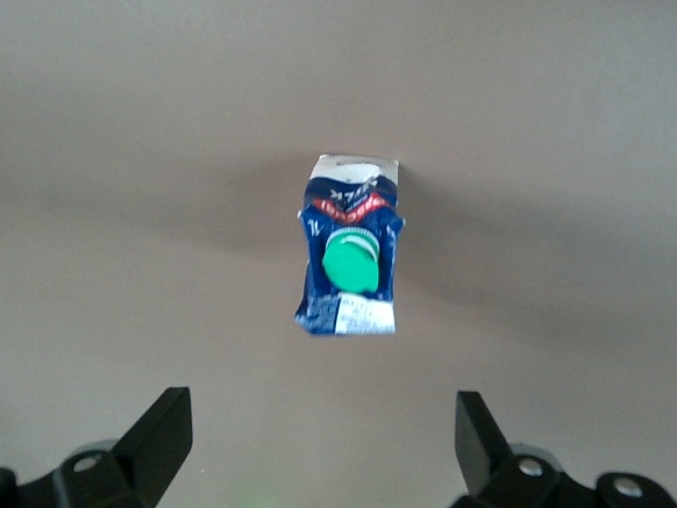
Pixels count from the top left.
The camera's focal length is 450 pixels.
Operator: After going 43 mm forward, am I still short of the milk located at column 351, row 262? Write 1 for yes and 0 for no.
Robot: 1
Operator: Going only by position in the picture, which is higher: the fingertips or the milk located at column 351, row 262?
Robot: the milk located at column 351, row 262
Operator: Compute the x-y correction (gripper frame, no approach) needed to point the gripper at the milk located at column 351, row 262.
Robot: right by 8 mm and up by 37 mm
